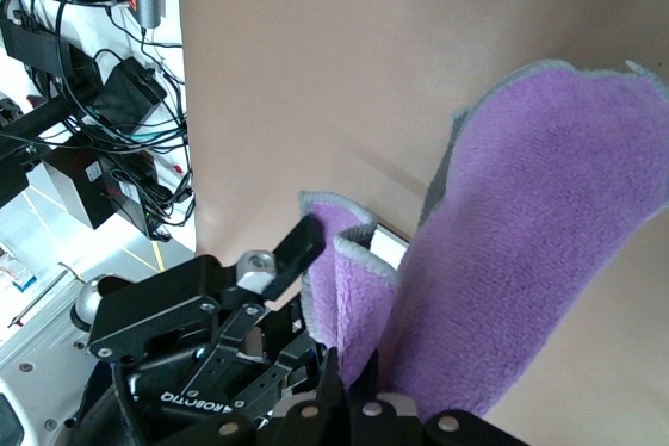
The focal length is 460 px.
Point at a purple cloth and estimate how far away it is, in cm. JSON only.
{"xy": [537, 260], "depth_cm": 17.1}
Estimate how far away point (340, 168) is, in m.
0.674
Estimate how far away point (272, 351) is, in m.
0.292
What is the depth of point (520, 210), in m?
0.183
